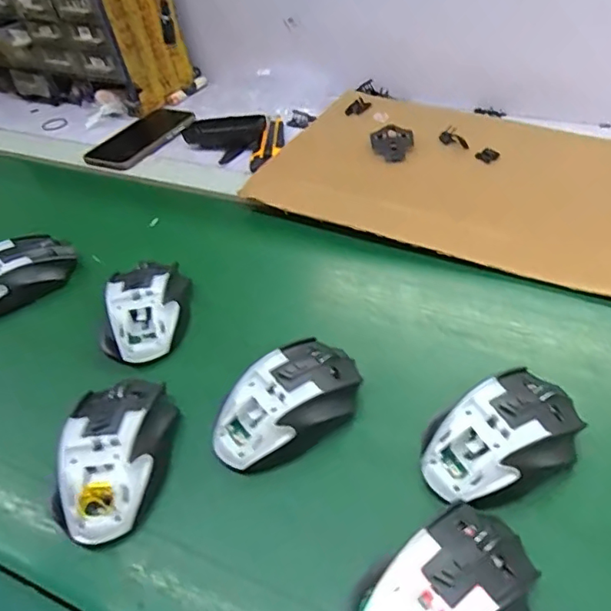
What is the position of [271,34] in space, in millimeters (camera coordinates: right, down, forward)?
(-66, -532, 1018)

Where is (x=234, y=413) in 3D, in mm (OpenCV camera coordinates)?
(-51, 78, 410)

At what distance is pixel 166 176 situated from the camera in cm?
76.3

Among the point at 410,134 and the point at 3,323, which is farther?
the point at 410,134

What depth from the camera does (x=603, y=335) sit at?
0.432 metres

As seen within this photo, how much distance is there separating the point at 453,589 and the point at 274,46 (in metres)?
1.021

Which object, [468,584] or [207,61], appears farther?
[207,61]

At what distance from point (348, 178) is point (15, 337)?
1.275ft

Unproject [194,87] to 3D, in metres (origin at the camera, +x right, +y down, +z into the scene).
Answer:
(-0.186, -0.368, 0.896)

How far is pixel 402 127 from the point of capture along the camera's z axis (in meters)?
0.673

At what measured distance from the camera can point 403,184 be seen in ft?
1.992

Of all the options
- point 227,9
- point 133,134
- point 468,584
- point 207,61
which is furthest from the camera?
point 207,61

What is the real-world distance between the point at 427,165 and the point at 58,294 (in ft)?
1.409

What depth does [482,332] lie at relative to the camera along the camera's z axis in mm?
454

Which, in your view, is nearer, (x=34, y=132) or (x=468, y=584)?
(x=468, y=584)

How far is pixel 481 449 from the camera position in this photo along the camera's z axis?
353 millimetres

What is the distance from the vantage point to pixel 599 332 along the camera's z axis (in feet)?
1.427

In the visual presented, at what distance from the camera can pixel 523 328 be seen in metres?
0.450

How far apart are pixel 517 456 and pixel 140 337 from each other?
12.85 inches

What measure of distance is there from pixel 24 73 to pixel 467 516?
0.979 m

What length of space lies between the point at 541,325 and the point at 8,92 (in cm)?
106.5

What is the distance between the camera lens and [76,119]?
0.878 meters

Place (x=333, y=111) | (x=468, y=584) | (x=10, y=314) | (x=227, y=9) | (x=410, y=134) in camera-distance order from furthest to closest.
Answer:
1. (x=227, y=9)
2. (x=333, y=111)
3. (x=410, y=134)
4. (x=10, y=314)
5. (x=468, y=584)
